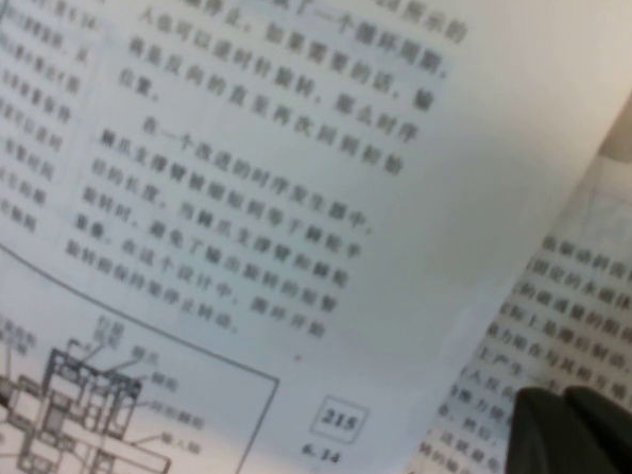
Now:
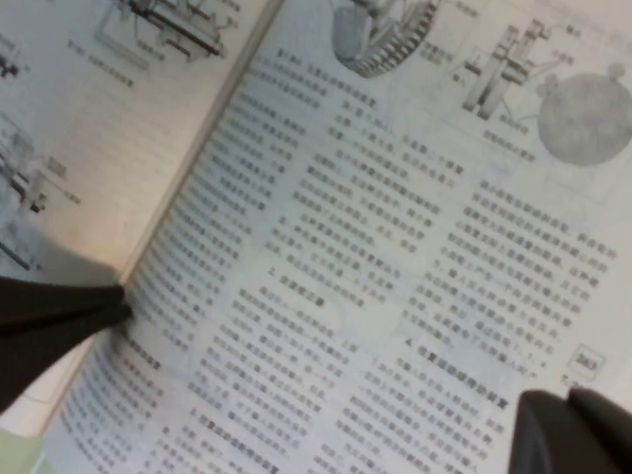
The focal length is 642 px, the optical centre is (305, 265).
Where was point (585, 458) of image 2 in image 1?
on the gripper
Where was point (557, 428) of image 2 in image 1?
on the gripper
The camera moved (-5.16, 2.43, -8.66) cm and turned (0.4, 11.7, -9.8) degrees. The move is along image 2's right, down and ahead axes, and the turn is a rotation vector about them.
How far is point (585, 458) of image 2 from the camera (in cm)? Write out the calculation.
Match in image 1: it moves with the camera, so can't triangulate
Depth by eye: about 9.2 cm
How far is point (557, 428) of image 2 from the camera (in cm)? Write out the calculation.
Match in image 1: it moves with the camera, so can't triangulate
Depth by eye: about 10.0 cm
